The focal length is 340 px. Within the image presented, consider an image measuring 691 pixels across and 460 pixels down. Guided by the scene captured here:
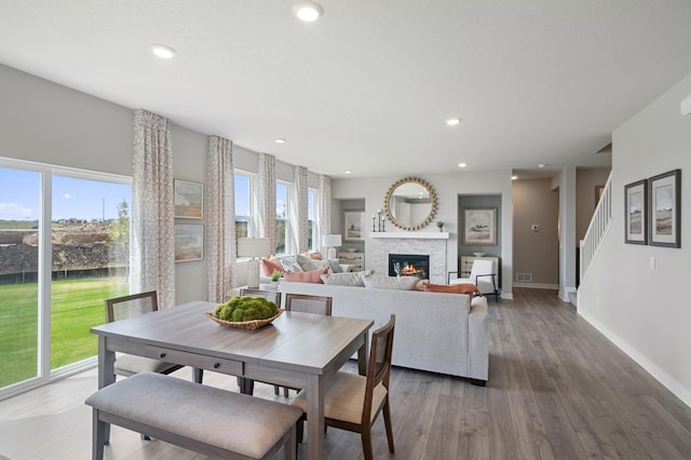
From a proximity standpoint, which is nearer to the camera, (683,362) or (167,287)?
(683,362)

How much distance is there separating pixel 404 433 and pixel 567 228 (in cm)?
617

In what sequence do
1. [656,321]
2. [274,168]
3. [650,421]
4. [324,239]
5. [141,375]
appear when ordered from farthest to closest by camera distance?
[324,239], [274,168], [656,321], [650,421], [141,375]

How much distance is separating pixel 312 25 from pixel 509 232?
6.37 meters

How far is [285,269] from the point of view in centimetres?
553

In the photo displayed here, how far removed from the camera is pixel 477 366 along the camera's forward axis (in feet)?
10.2

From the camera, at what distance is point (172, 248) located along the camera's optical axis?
13.3ft

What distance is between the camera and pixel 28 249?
3.01 m

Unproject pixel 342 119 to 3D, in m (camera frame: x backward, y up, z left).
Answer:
(-4.05, 1.31, 0.03)

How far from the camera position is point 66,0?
1.95 m

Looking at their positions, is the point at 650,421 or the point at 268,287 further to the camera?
the point at 268,287

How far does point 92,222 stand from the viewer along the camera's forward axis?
354cm

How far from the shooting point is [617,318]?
4.27m

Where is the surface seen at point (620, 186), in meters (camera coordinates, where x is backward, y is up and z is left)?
(-4.28, 0.55, -3.44)

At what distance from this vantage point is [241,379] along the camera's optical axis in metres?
2.45

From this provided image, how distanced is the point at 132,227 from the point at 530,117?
15.1 feet

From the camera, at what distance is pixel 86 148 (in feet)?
11.0

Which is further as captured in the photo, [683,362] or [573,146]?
[573,146]

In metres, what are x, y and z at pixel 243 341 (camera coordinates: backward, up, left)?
(-1.86, -0.61, 0.55)

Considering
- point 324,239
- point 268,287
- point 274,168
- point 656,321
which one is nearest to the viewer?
point 656,321

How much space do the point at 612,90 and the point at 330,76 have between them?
8.49 ft

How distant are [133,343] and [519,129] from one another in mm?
4613

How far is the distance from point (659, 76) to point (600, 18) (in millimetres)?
1332
